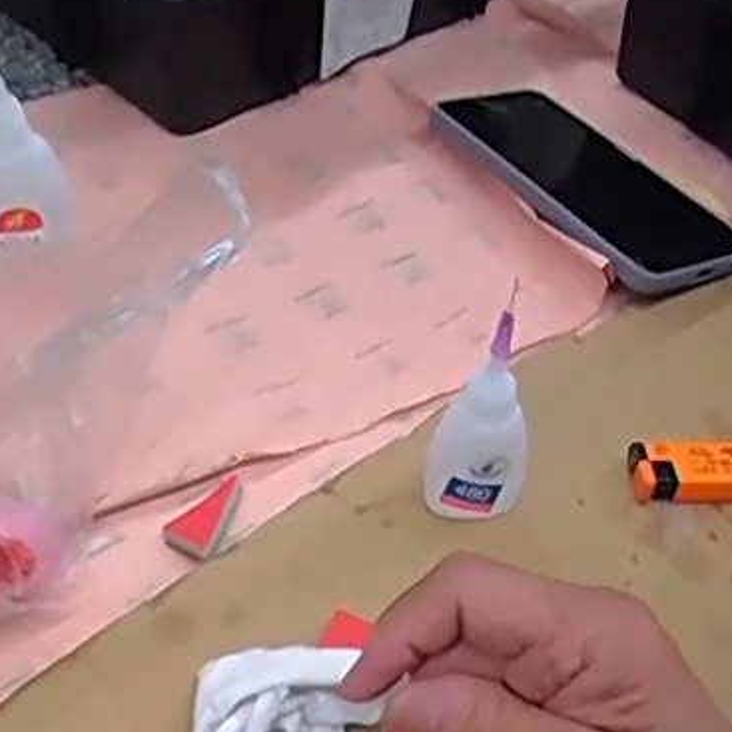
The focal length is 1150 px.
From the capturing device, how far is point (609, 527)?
42.1cm

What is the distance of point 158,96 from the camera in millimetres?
584

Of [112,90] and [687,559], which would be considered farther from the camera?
[112,90]

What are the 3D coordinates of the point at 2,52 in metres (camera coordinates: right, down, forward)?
(-0.200, -0.173, 0.635)

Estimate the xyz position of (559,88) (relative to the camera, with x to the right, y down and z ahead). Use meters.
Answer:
(0.109, -0.156, 0.638)

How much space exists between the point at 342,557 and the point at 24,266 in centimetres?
19.8

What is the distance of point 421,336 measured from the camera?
0.486m

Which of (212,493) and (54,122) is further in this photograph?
(54,122)

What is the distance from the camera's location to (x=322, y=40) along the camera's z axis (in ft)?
1.983

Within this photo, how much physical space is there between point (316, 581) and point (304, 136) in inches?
10.96

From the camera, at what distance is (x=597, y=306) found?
50.7 cm

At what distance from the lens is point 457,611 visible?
0.944 feet

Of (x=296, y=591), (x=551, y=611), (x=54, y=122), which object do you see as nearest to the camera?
(x=551, y=611)

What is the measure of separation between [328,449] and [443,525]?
5.6cm

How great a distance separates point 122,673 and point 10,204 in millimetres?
214

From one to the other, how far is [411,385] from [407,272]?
0.243ft

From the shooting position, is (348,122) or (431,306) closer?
(431,306)

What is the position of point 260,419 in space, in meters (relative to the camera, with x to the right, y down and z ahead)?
(-0.040, 0.020, 0.446)

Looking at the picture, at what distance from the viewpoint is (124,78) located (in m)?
0.589

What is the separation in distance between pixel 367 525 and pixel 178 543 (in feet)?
0.217

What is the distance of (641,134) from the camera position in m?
0.607

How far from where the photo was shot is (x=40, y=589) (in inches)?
14.59

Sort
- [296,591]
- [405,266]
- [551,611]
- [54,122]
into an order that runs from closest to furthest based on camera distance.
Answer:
[551,611], [296,591], [405,266], [54,122]
